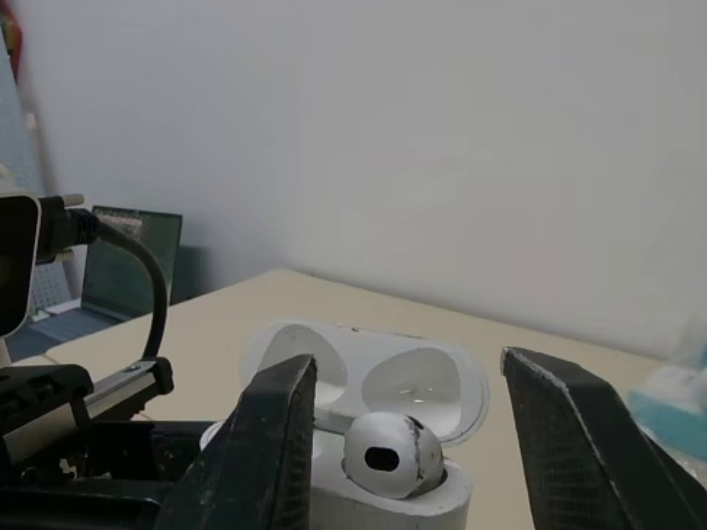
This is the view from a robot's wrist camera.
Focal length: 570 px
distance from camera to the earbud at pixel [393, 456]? 9.8 centimetres.
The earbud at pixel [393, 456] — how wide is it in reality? The earbud at pixel [393, 456]: about 1.7 centimetres.
